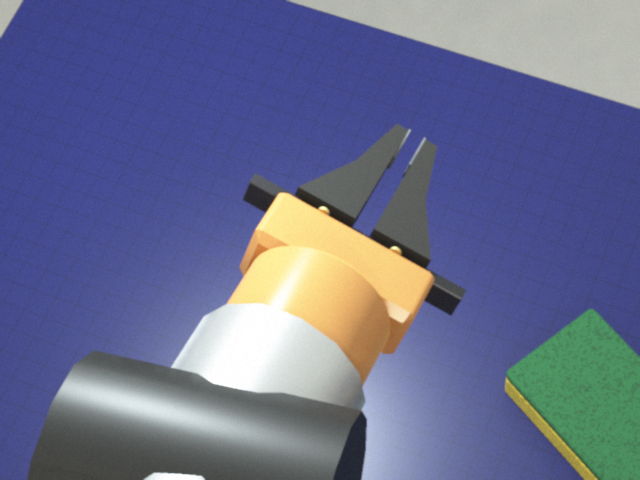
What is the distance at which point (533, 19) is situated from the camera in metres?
1.849

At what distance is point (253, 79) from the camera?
1008 mm

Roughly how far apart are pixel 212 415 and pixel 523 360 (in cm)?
35.7

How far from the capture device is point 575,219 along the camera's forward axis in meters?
0.948

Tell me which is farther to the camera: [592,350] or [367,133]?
[367,133]

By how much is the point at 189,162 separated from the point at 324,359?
15.97 inches

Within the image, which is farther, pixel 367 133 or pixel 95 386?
pixel 367 133

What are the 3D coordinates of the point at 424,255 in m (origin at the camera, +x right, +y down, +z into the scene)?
(0.043, 0.006, 0.666)

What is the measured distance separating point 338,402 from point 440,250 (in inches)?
14.06

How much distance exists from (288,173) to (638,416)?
0.259 m

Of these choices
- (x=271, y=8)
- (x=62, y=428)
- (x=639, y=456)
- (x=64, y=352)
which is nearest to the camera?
(x=62, y=428)

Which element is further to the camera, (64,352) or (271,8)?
(271,8)

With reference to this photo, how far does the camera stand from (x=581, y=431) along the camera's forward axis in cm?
85.9

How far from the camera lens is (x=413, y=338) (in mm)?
918

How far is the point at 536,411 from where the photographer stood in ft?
2.857

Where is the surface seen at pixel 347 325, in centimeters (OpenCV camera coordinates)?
(1.1, 3.3, 61.4)

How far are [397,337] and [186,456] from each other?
13.7cm

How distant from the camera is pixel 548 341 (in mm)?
885

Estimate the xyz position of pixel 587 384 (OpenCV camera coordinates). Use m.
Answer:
(0.145, 0.079, 0.871)

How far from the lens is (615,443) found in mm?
855

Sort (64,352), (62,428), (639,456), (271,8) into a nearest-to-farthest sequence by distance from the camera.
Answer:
(62,428), (639,456), (64,352), (271,8)

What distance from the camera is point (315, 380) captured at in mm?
589

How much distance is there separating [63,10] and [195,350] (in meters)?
0.497
